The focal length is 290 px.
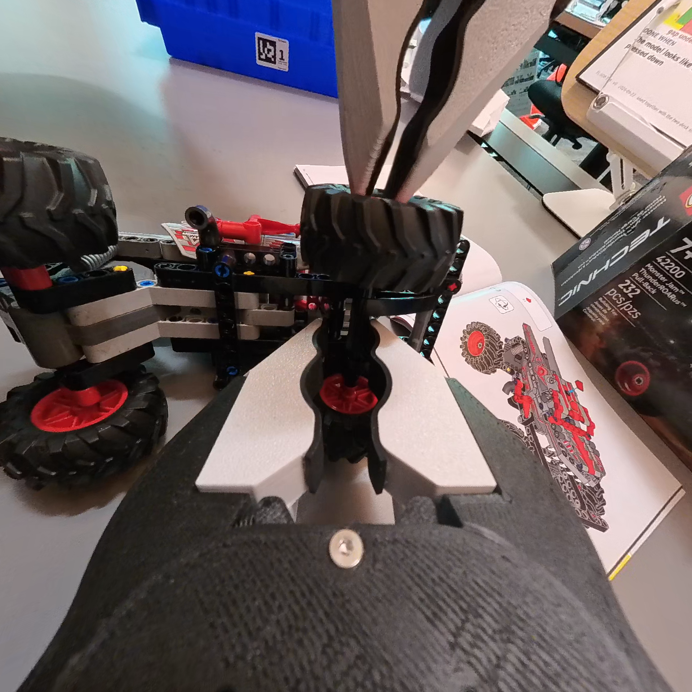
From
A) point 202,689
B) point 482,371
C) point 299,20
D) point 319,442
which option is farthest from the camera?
point 299,20

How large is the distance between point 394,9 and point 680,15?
39.0cm

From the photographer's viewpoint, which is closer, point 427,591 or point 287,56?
point 427,591

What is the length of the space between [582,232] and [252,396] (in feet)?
1.44

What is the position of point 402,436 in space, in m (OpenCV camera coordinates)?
(0.015, 0.023, 0.074)

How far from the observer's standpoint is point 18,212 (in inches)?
2.73

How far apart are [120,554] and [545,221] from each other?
45.7 cm

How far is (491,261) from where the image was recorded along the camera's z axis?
0.27 m

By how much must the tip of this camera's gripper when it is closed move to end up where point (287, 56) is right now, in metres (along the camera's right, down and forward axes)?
(-0.075, -0.356, 0.219)

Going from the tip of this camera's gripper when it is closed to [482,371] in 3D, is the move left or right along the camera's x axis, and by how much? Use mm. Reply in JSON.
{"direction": "right", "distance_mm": 95}

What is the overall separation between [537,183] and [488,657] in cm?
52.2

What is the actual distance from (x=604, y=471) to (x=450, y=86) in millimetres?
236

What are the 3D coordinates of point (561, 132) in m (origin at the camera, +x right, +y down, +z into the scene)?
(1.312, -1.301, 1.766)

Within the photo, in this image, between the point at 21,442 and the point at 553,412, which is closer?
the point at 21,442

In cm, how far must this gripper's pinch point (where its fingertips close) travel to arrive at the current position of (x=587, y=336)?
21.6

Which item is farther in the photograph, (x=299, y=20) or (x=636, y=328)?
(x=299, y=20)

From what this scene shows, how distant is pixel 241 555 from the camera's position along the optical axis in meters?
0.05

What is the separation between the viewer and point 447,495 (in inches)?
2.46

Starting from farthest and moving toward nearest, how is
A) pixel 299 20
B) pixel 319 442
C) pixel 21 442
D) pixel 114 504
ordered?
1. pixel 299 20
2. pixel 114 504
3. pixel 21 442
4. pixel 319 442

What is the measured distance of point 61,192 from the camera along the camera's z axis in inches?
2.93

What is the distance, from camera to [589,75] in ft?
0.96

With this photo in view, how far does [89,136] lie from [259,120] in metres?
0.17

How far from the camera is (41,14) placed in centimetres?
35.5

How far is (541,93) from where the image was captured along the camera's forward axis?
1.71 meters

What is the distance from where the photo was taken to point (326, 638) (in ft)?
0.13

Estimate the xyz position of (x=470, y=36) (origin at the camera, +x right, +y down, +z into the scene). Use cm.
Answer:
(3.4, -8.4, 7.9)

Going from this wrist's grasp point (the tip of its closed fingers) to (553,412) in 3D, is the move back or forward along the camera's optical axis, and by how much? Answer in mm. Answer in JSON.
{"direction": "forward", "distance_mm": 52}
